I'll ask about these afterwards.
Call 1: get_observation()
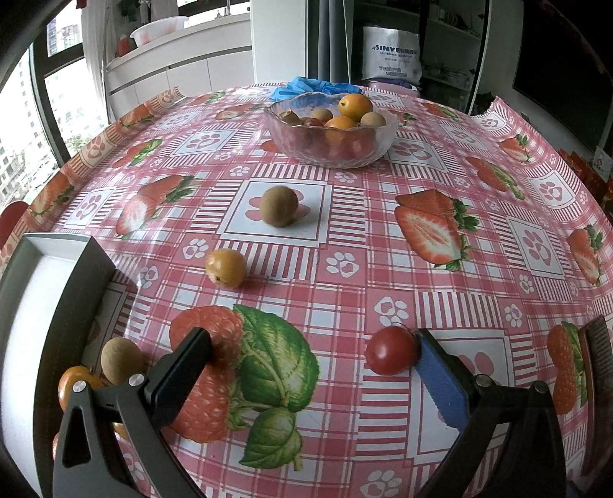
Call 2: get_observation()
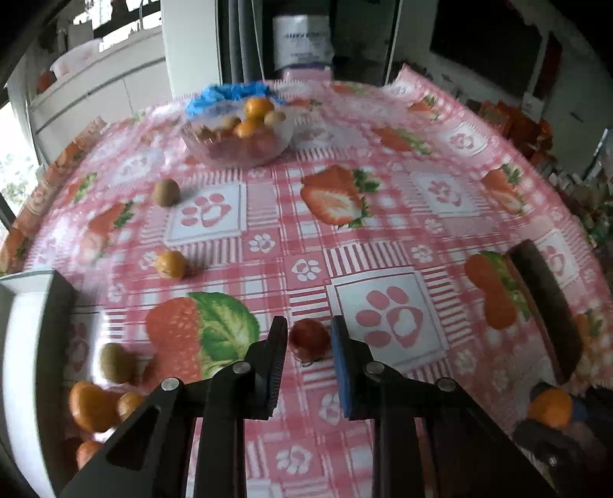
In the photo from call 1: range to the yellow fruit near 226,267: 122 mm
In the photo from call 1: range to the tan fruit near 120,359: 82 mm
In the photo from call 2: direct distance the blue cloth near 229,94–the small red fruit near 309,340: 444 mm
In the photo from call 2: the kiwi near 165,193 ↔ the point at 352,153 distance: 211 mm
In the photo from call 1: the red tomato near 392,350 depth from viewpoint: 94 mm
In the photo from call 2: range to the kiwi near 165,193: 187 mm
